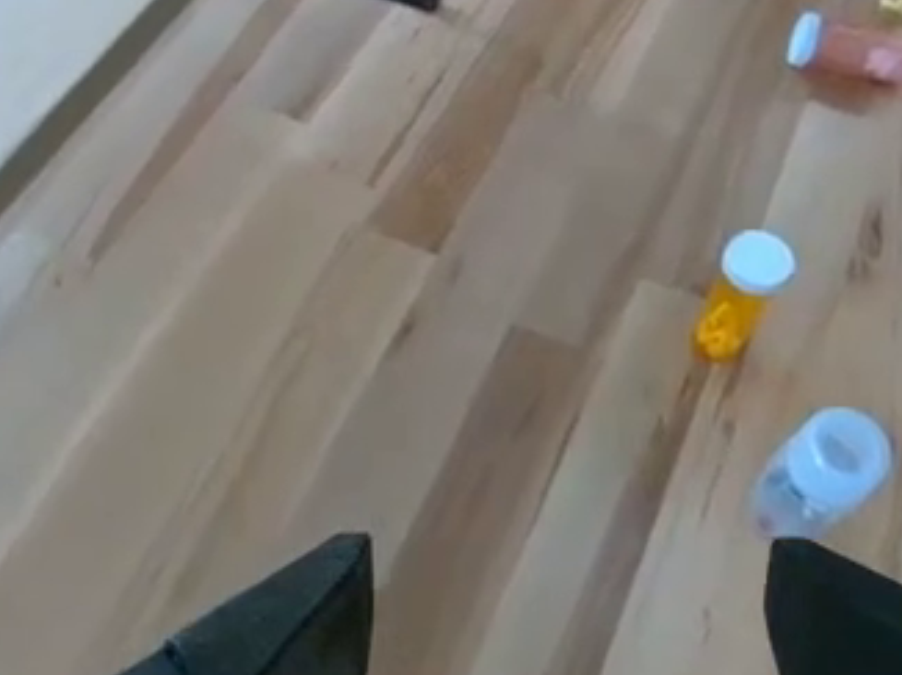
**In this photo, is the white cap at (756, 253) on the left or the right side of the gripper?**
Right

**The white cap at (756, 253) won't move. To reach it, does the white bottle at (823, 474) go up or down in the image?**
Up

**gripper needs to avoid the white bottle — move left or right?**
Left

